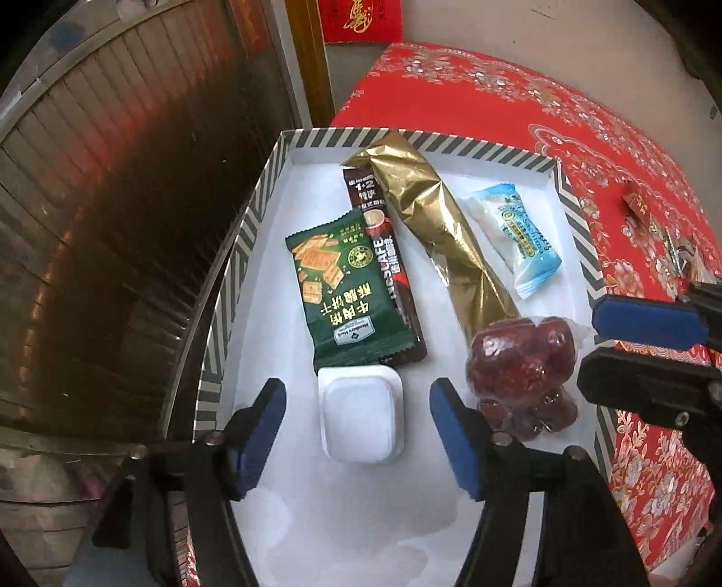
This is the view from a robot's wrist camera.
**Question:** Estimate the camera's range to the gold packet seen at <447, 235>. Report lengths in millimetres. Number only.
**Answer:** 140

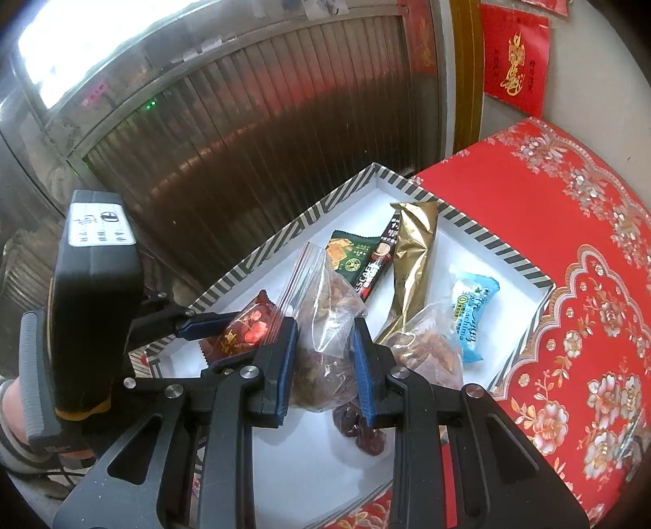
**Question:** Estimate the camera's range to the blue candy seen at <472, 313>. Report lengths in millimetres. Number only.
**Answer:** 158

